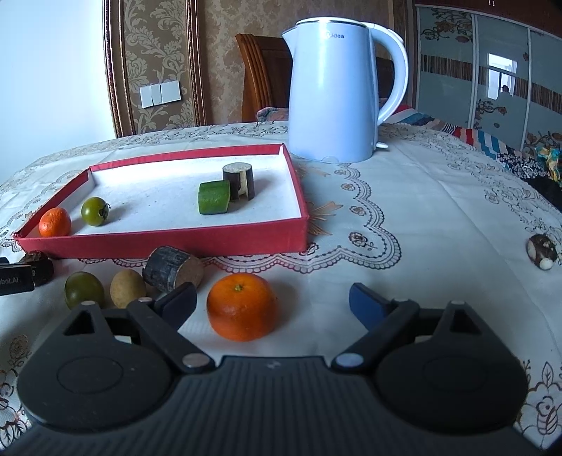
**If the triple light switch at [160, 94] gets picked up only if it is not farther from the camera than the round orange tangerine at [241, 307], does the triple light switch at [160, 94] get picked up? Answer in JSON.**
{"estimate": "no"}

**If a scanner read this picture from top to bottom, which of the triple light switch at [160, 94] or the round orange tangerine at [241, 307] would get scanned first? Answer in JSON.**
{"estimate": "the triple light switch"}

